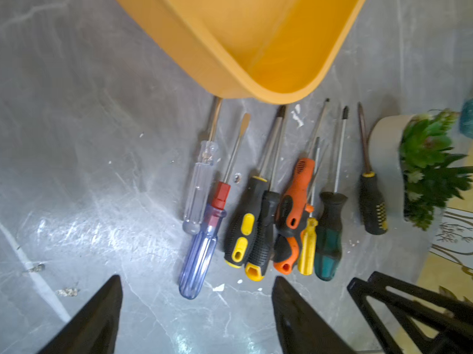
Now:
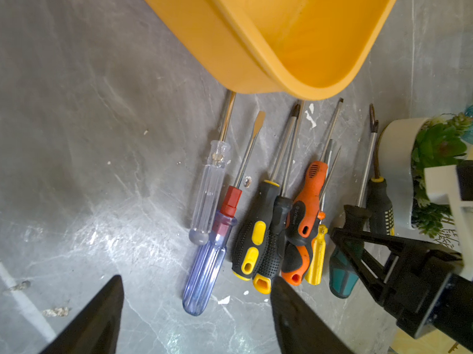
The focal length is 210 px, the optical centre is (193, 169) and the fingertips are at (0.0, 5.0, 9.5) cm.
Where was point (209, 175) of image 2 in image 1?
[199, 171]
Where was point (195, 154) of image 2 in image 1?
[187, 153]
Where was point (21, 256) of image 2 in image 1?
[37, 243]
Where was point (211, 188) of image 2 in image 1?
[201, 183]
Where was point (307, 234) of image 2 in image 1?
[295, 226]
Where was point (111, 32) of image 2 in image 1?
[110, 50]
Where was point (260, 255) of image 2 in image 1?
[250, 245]
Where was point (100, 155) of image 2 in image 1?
[102, 156]
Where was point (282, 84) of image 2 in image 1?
[249, 93]
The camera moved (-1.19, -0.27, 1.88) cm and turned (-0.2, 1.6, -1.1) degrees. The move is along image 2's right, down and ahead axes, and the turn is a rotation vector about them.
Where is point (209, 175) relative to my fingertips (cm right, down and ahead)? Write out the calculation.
Same point in image 1: (199, 171)
Lens distortion: small
With the camera's turn undone = (199, 171) rotated by (0.2, -1.6, 1.1) degrees = (193, 170)
Shift in x = 193 - 209 = -16 px
Pixels from centre = 193 - 193 = 0 px
Depth = (focal length · move right - pixels from centre · move ahead) / shift = (210 · (-1.19) - 0 · 1.88) / (-16) = (-249.9 - 0) / (-16) = -249.9 / (-16) = 15.6 cm
Right of the camera = (x - centre x) · depth / focal length = (209 - 193) · 15.6 / 210 = 1.2 cm
Down from the camera = (y - centre y) · depth / focal length = (175 - 169) · 15.6 / 210 = 0.4 cm
Offset = (right, down, depth) - fingertips = (1.2, 0.4, 15.6) - (0.0, 5.0, 9.5) = (1.2, -4.6, 6.1) cm
Between the fingers? no
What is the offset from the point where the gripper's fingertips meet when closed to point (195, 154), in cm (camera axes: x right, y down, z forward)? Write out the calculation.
Same point in image 1: (187, 153)
Lens distortion: small
With the camera's turn undone = (187, 153) rotated by (0.2, -1.6, 1.1) degrees = (181, 152)
Shift in x = 181 - 195 = -14 px
Pixels from centre = 181 - 193 = -12 px
Depth = (focal length · move right - pixels from centre · move ahead) / shift = (210 · (-1.19) - (-12) · 1.88) / (-14) = (-249.9 - (-22.56)) / (-14) = -227.34 / (-14) = 16.2 cm
Right of the camera = (x - centre x) · depth / focal length = (195 - 193) · 16.2 / 210 = 0.2 cm
Down from the camera = (y - centre y) · depth / focal length = (154 - 169) · 16.2 / 210 = -1.2 cm
Offset = (right, down, depth) - fingertips = (0.2, -1.2, 16.2) - (0.0, 5.0, 9.5) = (0.2, -6.2, 6.7) cm
Between the fingers? no
